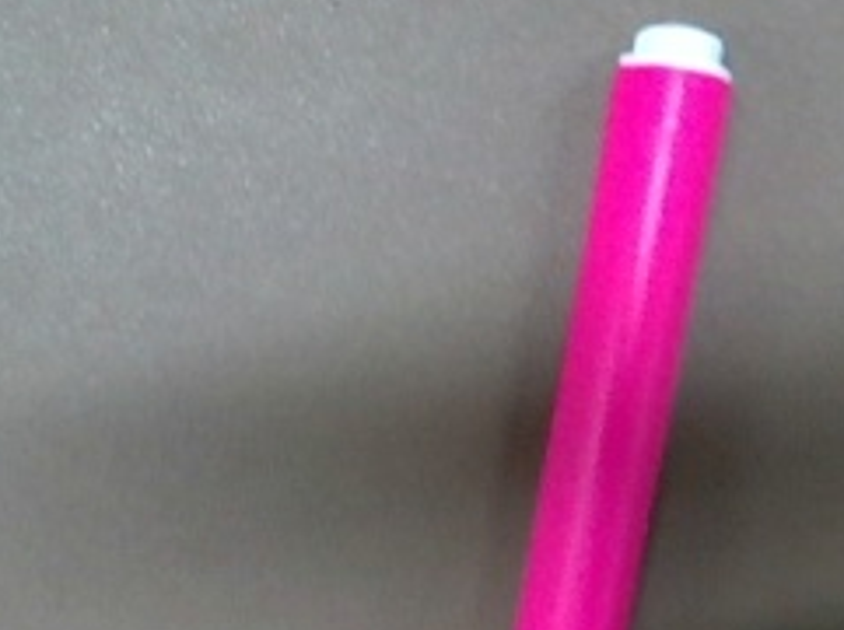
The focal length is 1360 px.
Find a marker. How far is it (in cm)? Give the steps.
Location: (607, 509)
Edge pixels: (536, 497), (650, 519)
Apparent span = √((650 − 536)² + (519 − 497)²) = 116 px
Actual span ≈ 1.5 cm
Depth = focal length × actual span ÷ apparent span = 1360 × 1.5 ÷ 116 = 17.6 cm
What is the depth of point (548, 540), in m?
0.179
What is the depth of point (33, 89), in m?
0.177
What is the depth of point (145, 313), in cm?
18.2
